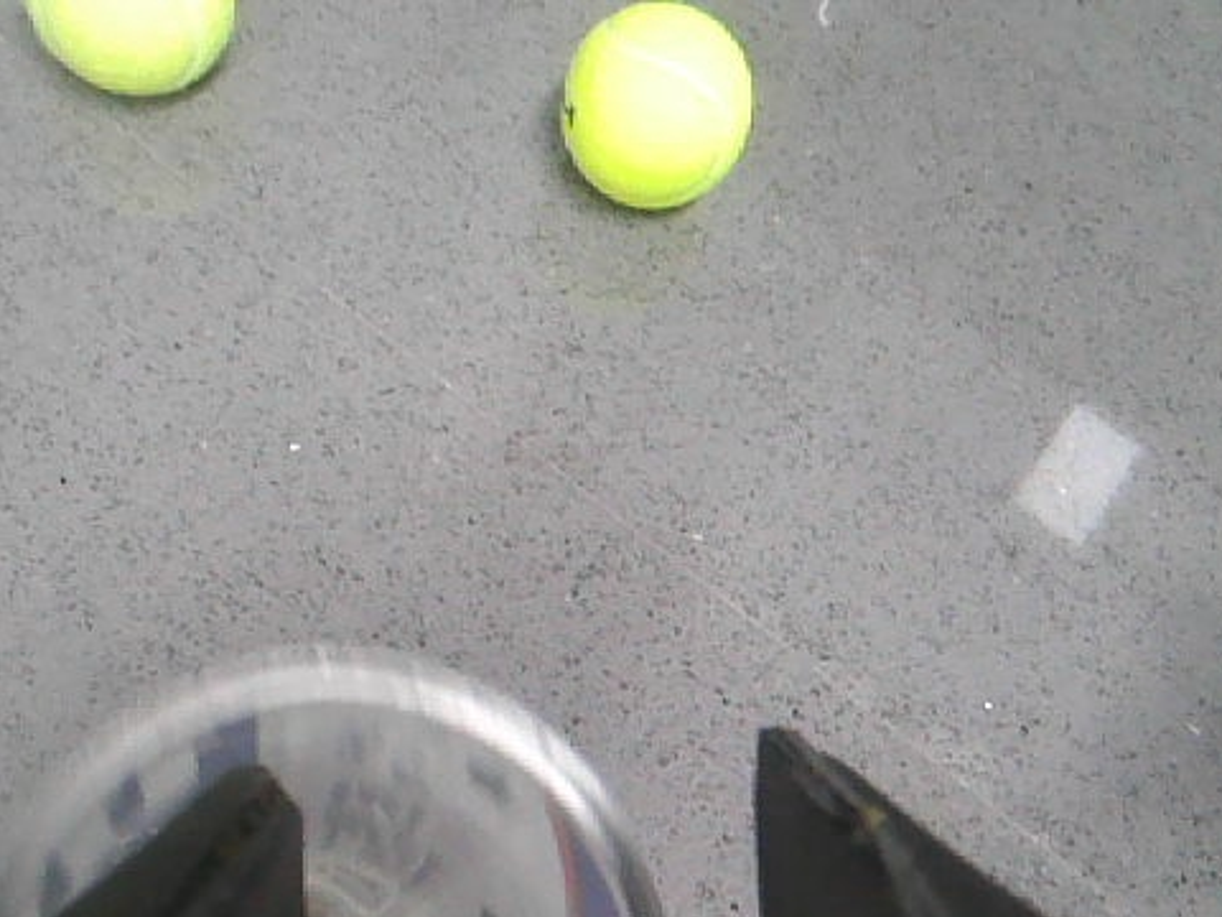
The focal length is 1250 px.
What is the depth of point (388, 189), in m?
0.438
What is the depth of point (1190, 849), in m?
0.384
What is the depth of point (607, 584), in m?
0.388
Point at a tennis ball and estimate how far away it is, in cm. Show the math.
Location: (143, 49)
Edge pixels: (47, 48), (225, 48)
Size in pixels = 225 - 47 = 178 px
Actual size ~ 5.6 cm
Depth = focal length * actual size / size in pixels = 1250 * 5.6 / 178 = 39.3 cm
